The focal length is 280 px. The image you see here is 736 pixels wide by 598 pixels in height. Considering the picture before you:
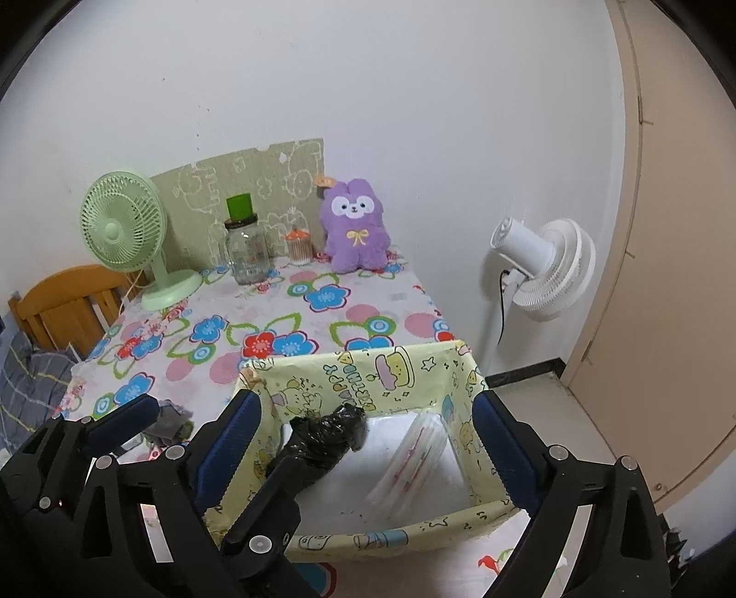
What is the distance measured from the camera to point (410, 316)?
44.8cm

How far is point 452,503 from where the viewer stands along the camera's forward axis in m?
0.20

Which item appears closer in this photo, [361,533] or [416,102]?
[361,533]

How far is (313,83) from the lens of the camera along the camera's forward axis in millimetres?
470

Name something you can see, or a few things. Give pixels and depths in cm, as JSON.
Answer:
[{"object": "yellow cartoon-print box", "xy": [350, 373], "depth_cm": 24.0}]

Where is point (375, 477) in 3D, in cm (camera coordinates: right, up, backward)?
(0.9, -14.7, -22.7)

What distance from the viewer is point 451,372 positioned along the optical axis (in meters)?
0.25

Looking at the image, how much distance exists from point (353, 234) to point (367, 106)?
31.9cm

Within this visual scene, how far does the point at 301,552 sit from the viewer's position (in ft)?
0.36

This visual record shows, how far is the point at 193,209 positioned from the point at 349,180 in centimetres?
40.1

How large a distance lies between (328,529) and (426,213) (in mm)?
698

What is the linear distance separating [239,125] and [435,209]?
53.3 cm

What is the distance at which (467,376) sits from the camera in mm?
218

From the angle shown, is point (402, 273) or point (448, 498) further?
point (402, 273)

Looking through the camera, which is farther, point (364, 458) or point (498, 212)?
point (498, 212)

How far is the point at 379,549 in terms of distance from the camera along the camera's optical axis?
4.59 inches

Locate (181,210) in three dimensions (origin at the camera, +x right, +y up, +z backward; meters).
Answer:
(-0.467, 0.267, -0.575)

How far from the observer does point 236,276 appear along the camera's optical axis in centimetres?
55.7
